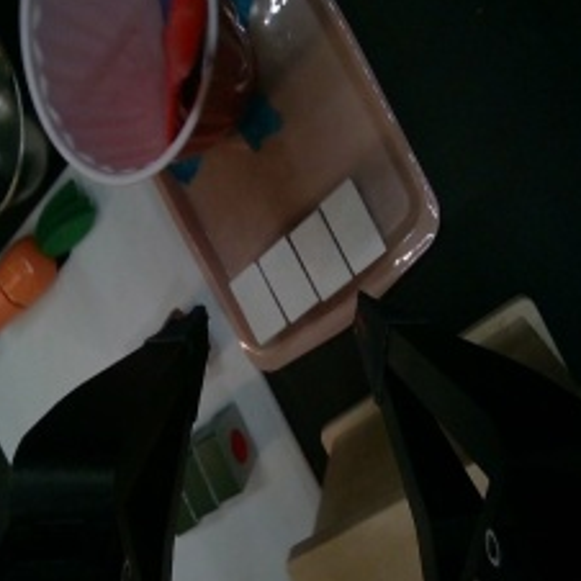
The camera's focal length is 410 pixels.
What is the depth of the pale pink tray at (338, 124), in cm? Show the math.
Real size ≈ 15.5 cm
Opposite edges: (165, 199), (376, 87)
Size in pixels = √((376 - 165)² + (199 - 87)²) = 239 px
Distance from the camera = focal length · real size / size in pixels = 410 · 15.5 / 239 = 26.6 cm
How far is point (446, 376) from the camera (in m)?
0.087
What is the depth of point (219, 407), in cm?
31.7
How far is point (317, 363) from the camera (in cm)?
28.9
